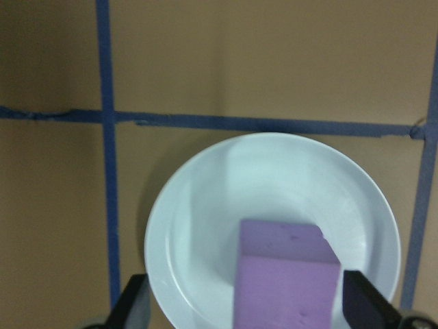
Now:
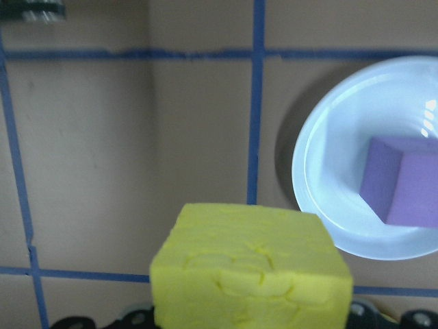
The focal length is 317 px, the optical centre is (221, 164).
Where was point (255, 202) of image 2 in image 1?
[118, 291]
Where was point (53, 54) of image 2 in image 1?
out of view
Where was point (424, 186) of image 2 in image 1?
[279, 292]
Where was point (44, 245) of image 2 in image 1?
out of view
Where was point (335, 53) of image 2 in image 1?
[196, 121]
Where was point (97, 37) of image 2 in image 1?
out of view
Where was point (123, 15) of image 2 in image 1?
out of view
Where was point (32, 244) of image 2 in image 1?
out of view
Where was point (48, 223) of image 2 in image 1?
out of view
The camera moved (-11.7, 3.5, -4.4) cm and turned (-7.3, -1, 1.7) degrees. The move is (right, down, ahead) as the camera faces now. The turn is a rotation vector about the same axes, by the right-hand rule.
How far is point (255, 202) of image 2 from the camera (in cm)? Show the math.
Same point in image 1: (118, 291)
Lens distortion: small
With the camera's turn undone = (118, 291) rotated by (7.3, 1, -1.7) degrees = (131, 248)
Parallax in x = 131 - 255 = -124 px
Pixels from centre = 131 - 221 = -90 px
Depth = (focal length * move right - pixels from centre * move ahead) / parallax = (317 * (-11.7) - (-90) * (-4.4)) / (-124) = (-3708.9 - 396) / (-124) = -4104.9 / (-124) = 33.1 cm
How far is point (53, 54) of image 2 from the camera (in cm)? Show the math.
Same point in image 1: out of view, so can't triangulate
Depth by eye: about 29.5 cm
